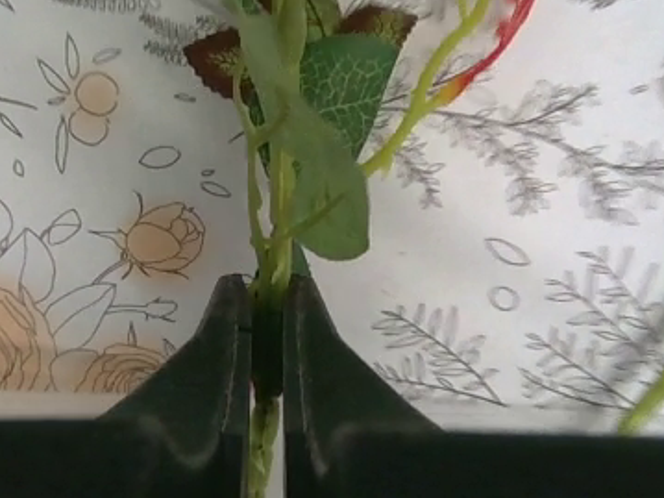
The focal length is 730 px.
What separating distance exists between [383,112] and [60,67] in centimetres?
7.8

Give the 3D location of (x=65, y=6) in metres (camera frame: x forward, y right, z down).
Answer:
(0.165, -0.063, -0.058)

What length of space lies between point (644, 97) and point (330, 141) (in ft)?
0.30

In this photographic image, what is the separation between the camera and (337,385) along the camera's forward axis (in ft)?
0.30

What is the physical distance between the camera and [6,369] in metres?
0.17

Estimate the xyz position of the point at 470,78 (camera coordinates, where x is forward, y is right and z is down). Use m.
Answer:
(0.174, 0.033, -0.041)

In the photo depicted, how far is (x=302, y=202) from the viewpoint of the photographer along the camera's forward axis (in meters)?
0.13

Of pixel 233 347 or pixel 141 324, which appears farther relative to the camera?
pixel 141 324

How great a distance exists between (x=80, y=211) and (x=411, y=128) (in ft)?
0.27

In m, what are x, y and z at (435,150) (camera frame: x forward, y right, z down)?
(0.175, 0.025, -0.024)

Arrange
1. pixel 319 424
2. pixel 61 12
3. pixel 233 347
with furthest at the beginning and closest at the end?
pixel 61 12, pixel 233 347, pixel 319 424

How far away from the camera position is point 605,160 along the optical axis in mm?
178

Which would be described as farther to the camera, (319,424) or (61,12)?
(61,12)

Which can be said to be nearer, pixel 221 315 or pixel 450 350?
pixel 221 315

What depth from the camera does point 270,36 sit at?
12.9 centimetres

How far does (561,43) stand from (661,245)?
0.06m

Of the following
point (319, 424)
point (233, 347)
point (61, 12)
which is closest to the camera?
point (319, 424)

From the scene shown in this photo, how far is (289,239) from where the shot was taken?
0.13 meters

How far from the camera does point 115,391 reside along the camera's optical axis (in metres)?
0.18

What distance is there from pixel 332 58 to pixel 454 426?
9.4cm

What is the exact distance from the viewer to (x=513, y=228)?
179 mm

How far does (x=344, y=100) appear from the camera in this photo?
0.494ft

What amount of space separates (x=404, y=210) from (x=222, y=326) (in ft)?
0.25
